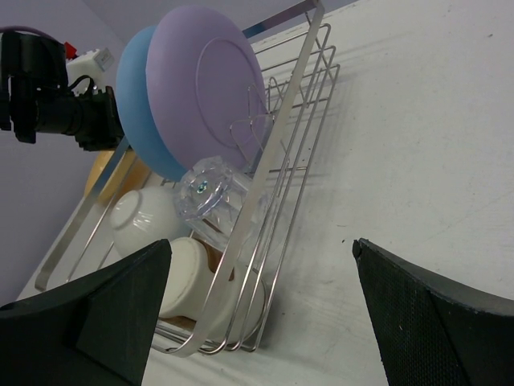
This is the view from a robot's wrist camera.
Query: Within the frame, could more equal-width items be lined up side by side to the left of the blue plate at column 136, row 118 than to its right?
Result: no
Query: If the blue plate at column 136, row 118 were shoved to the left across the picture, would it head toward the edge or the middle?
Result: the edge
